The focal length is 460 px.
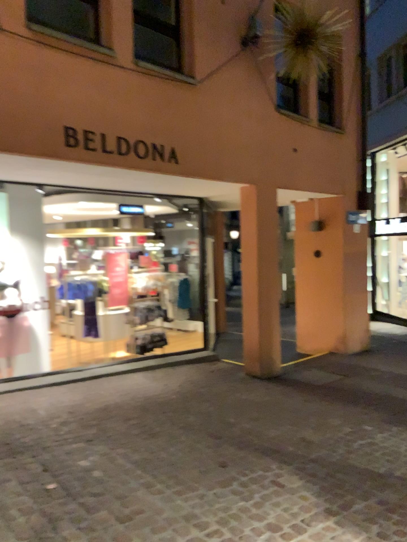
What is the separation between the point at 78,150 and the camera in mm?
4078

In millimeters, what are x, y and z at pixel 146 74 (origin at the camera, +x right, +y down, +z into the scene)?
(-574, -1948, 4637)

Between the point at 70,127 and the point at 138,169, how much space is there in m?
0.79

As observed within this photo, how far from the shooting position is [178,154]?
4.88 meters

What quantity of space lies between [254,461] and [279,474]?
0.25 meters

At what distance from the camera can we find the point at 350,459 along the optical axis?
141 inches

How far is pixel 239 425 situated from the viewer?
4211 mm

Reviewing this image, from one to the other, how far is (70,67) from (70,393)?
3269 mm

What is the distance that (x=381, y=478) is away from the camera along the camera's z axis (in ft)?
10.8

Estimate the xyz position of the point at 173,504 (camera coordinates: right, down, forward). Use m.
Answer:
(-0.18, 1.47, 2.79)

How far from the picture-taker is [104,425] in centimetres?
402

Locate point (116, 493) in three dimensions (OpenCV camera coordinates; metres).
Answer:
(-0.54, 1.44, 2.87)

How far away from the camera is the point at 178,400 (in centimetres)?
488

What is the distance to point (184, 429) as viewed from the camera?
13.2 feet

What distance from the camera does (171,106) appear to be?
4.88 m

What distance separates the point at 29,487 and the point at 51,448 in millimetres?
583

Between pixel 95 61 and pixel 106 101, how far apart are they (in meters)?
0.36
